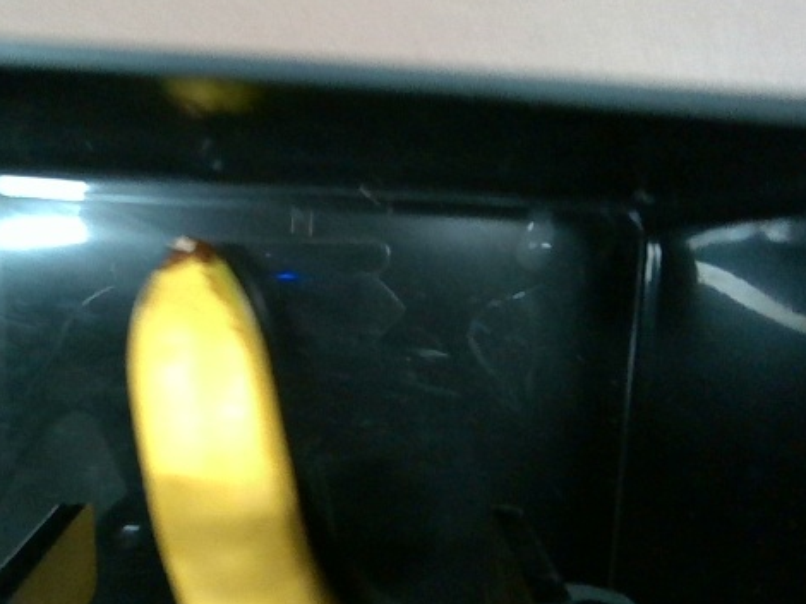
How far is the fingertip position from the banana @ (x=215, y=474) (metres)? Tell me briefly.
From the fingertips, the distance to the banana @ (x=215, y=474) comes to 0.026m.
